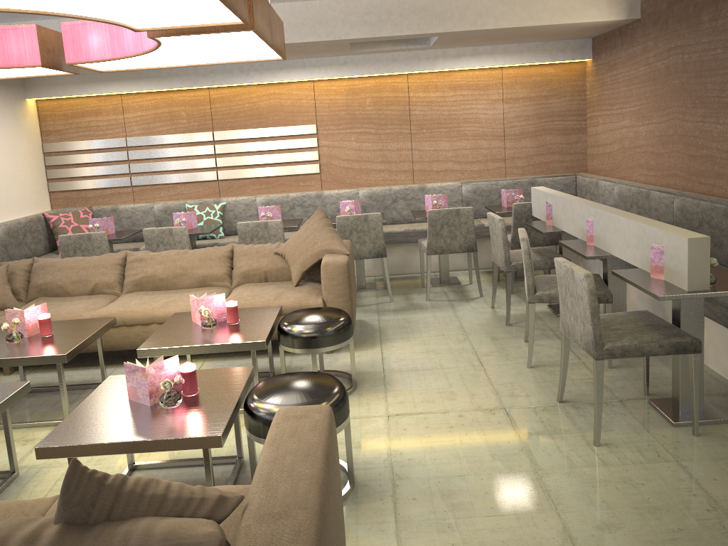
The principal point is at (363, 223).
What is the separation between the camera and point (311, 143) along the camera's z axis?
6.50 m

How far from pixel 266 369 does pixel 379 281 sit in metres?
2.23

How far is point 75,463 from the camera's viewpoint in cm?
130

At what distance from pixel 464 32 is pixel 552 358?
2.81 m

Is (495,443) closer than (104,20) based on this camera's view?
No

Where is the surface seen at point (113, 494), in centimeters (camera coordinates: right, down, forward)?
(-53, 57, 133)

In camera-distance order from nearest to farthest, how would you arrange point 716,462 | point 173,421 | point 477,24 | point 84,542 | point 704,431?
point 84,542 → point 173,421 → point 716,462 → point 704,431 → point 477,24

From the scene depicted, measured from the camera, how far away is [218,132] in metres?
6.49

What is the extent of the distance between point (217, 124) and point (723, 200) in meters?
4.64

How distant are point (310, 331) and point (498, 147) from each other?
3.87m

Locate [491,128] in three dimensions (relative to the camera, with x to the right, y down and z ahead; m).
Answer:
(1.32, -0.98, 6.50)

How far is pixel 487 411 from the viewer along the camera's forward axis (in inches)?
123

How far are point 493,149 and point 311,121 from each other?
1.91 m

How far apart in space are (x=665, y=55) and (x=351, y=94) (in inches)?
116

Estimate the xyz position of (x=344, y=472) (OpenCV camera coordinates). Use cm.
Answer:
(-8, 106, 267)

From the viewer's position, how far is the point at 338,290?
4.02 metres

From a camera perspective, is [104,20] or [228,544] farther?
[104,20]

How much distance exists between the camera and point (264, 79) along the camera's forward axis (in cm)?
624

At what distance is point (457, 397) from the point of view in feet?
10.9

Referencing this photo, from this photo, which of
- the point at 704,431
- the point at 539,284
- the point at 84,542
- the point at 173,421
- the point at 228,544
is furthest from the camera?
the point at 539,284

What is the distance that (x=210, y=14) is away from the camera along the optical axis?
7.90 ft

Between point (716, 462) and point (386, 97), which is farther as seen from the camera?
point (386, 97)

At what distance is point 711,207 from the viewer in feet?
12.9
